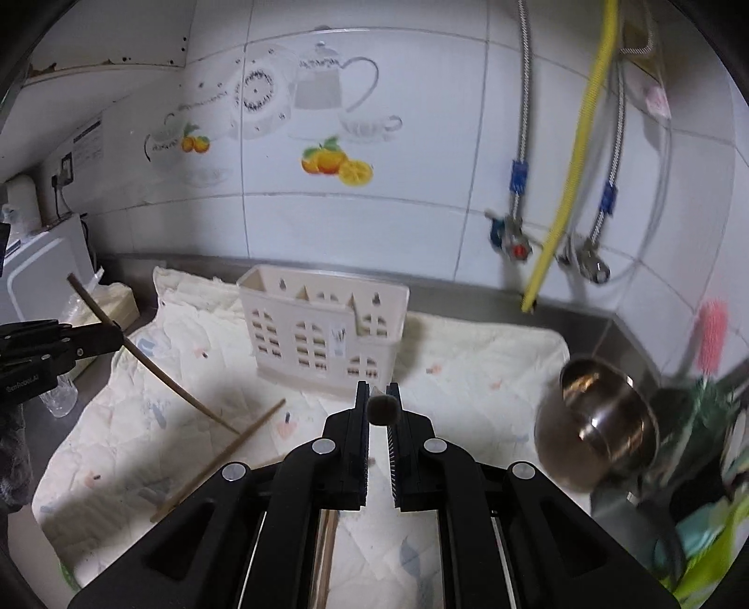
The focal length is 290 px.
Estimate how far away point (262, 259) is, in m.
0.44
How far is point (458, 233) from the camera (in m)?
0.38
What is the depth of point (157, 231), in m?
0.43
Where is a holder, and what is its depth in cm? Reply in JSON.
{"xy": [300, 323], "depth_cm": 30.5}
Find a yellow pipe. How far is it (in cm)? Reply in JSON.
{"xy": [571, 188], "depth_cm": 27.5}
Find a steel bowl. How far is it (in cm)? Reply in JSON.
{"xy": [604, 422], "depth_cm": 30.7}
